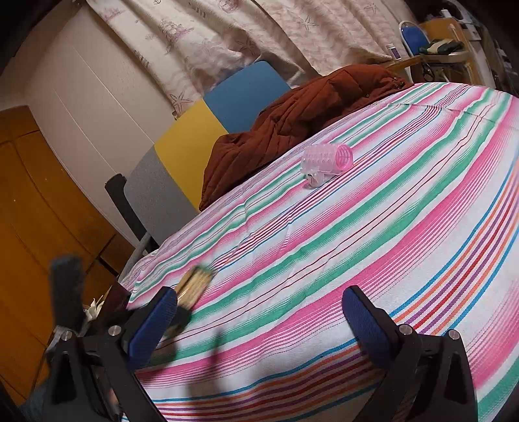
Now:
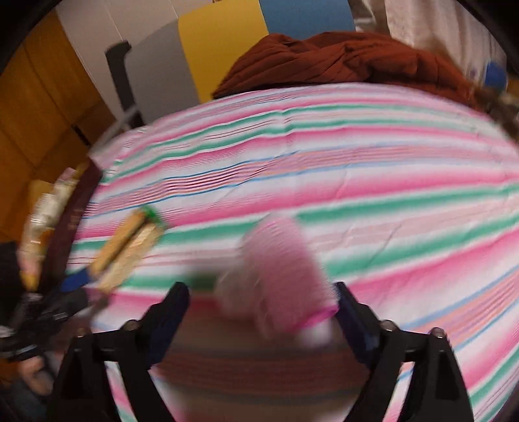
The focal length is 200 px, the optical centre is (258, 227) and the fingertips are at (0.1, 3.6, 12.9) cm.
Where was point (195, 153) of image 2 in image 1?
[188, 261]
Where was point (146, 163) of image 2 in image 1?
[156, 279]
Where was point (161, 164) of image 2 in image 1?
[166, 277]
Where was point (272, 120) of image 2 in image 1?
[236, 215]
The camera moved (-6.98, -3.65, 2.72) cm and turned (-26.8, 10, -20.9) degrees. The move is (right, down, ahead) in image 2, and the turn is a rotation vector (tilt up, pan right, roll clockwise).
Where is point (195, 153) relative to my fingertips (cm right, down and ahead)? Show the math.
In image 1: (188, 261)
Lens distortion: small
Without the rotation = (188, 261) rotated by (26.8, -10, 20.9) degrees = (149, 126)
Disparity in x = 149 - 195 = -46 px
Pixels from centre = 149 - 258 = -109 px
Depth = (focal length · move right - pixels from centre · move ahead) / disparity = (200 · (-6.98) - (-109) · 2.72) / (-46) = (-1396 - (-296.48)) / (-46) = -1099.52 / (-46) = 23.9 cm
Right of the camera ≈ -8.3 cm
Down from the camera ≈ -9.7 cm
From the fingertips = (right, down, depth) - fingertips = (-8.3, -9.7, 23.9) - (0.1, 3.6, 12.9) = (-8.4, -13.3, 11.0) cm
Between the fingers? no
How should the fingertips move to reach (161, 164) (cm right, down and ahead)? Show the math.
In image 1: (166, 277)
Lens distortion: large, but it has little effect on this depth
Without the rotation = (166, 277) rotated by (26.8, -10, 20.9) degrees = (120, 135)
Disparity in x = 120 - 161 = -41 px
Pixels from centre = 120 - 258 = -138 px
Depth = (focal length · move right - pixels from centre · move ahead) / disparity = (200 · (-6.98) - (-138) · 2.72) / (-41) = (-1396 - (-375.36)) / (-41) = -1020.64 / (-41) = 24.9 cm
Right of the camera ≈ -13.8 cm
Down from the camera ≈ -9.0 cm
From the fingertips = (right, down, depth) - fingertips = (-13.8, -9.0, 24.9) - (0.1, 3.6, 12.9) = (-13.9, -12.6, 12.0) cm
Between the fingers? no
